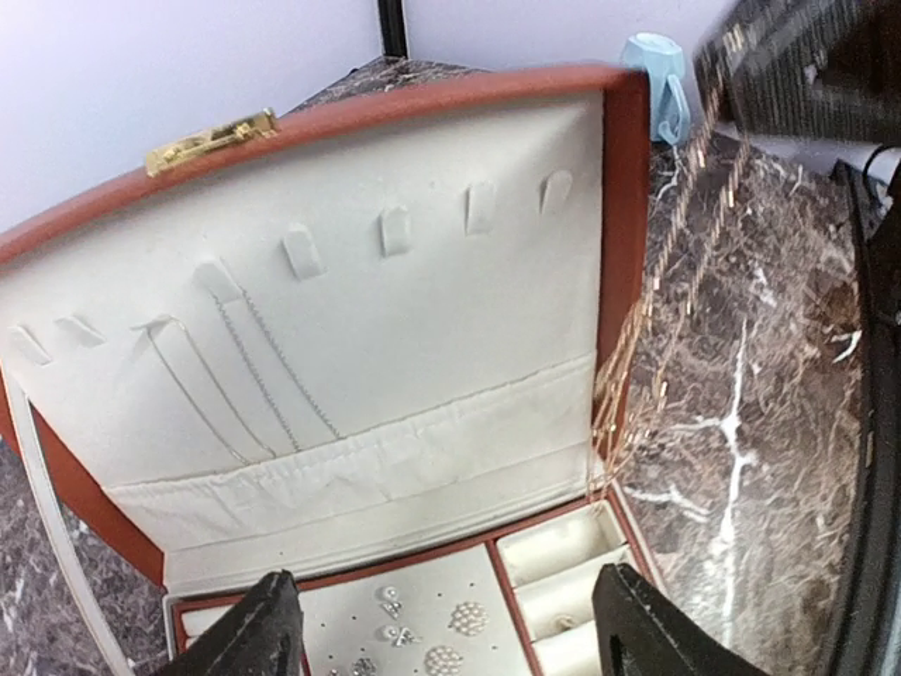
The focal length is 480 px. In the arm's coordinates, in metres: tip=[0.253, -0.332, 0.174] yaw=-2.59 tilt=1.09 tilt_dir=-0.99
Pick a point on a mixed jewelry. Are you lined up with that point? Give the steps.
Mixed jewelry: pixel (468, 617)
Spot straight below the gripper: (465, 629)
Offset right in the image ≈ 0.001 m
Offset up in the image ≈ 0.005 m
Image right, in the arm's axes = (cos(yaw), sin(yaw)) = (cos(-2.59), sin(-2.59)) = (-0.852, -0.524)
Image up, in the arm's axes = (-sin(yaw), cos(yaw)) = (0.524, -0.852)
Move = offset right × image right + offset up × image up = 0.001 × (-0.852, -0.524) + 0.005 × (0.524, -0.852) = (0.002, -0.005) m
Goal = tip + move = (0.253, -0.332) + (0.002, -0.005) = (0.255, -0.337) m
Distance to move = √(0.002² + (-0.005)²) = 0.005 m
Lined up (within 0.02 m)? 0.005 < 0.02, so yes
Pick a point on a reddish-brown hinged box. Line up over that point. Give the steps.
Reddish-brown hinged box: pixel (627, 211)
Spot straight below the gripper: (465, 629)
Offset right in the image ≈ 0.059 m
Offset up in the image ≈ 0.103 m
Image right, in the arm's axes = (cos(yaw), sin(yaw)) = (cos(-2.59), sin(-2.59)) = (-0.852, -0.524)
Image up, in the arm's axes = (-sin(yaw), cos(yaw)) = (0.524, -0.852)
Move = offset right × image right + offset up × image up = 0.059 × (-0.852, -0.524) + 0.103 × (0.524, -0.852) = (0.004, -0.119) m
Goal = tip + move = (0.253, -0.332) + (0.004, -0.119) = (0.257, -0.451) m
Distance to move = √(0.004² + (-0.119)²) = 0.119 m
Already lined up (within 0.02 m)? 0.119 ≥ 0.02, so no
